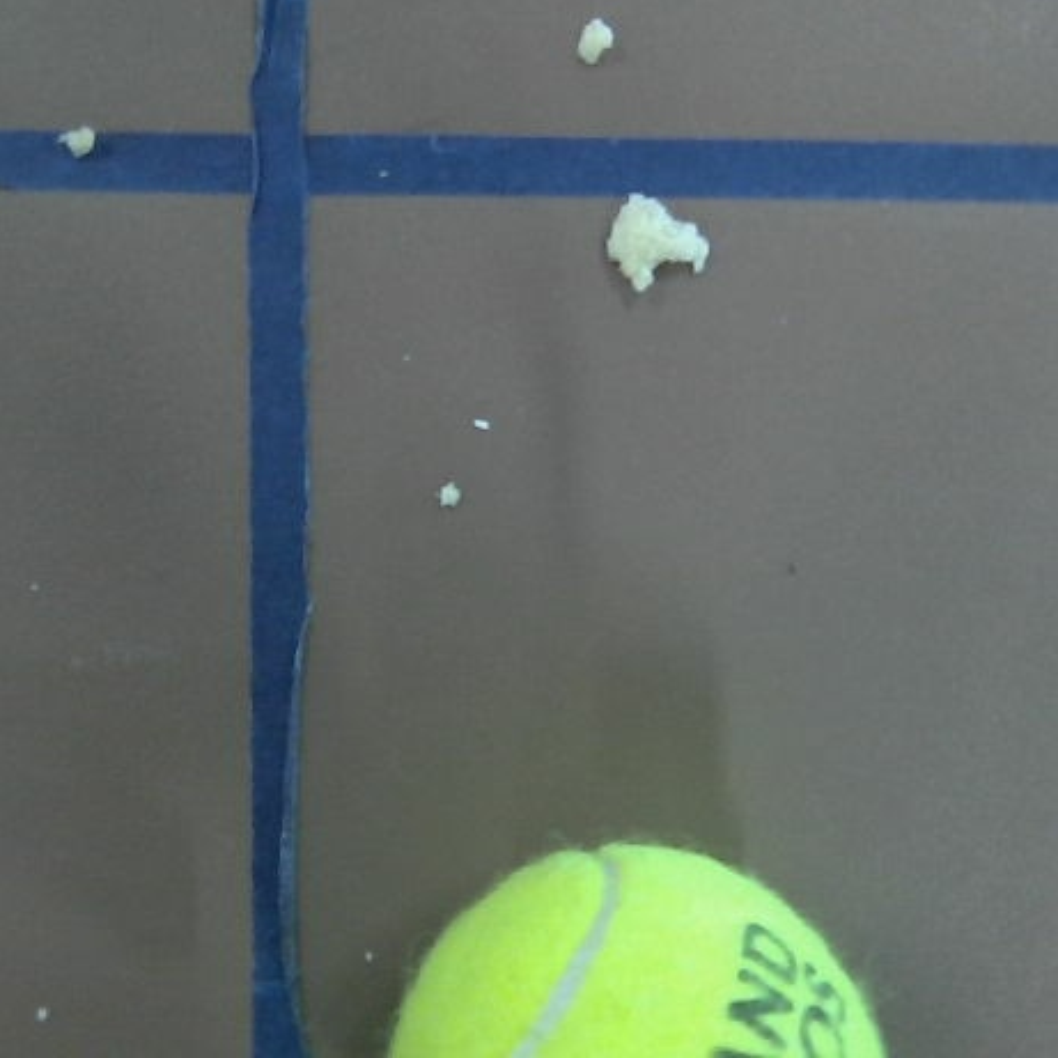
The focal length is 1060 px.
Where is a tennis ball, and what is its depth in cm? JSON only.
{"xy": [629, 967], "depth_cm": 13.1}
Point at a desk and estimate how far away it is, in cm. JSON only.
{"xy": [896, 551], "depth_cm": 18.2}
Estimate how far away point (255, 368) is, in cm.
17.8
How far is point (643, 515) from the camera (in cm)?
18.1
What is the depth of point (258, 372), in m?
0.178
